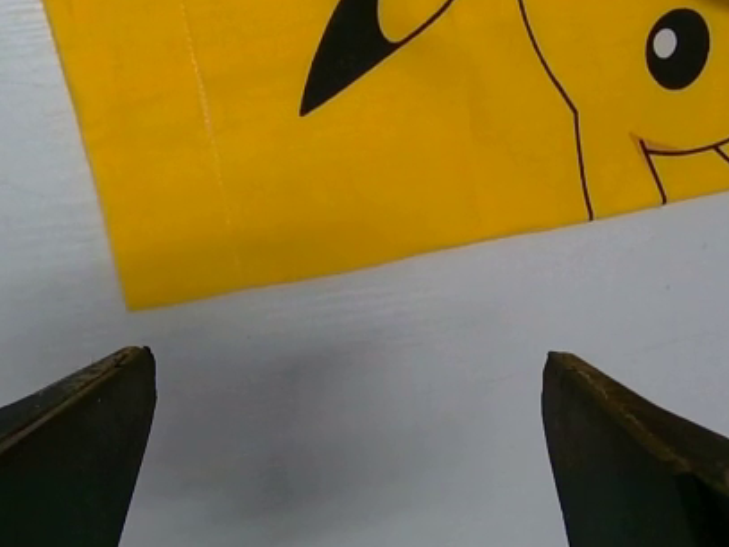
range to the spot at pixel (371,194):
261 mm
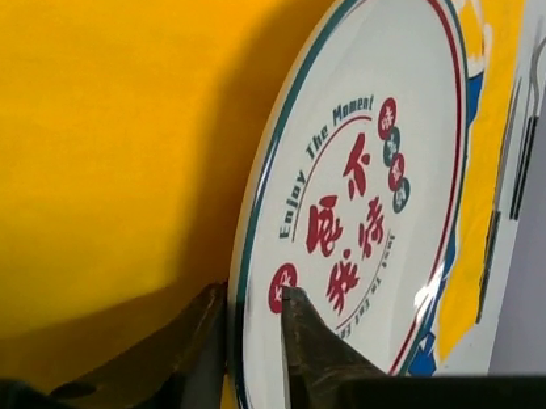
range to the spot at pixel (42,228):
106 mm
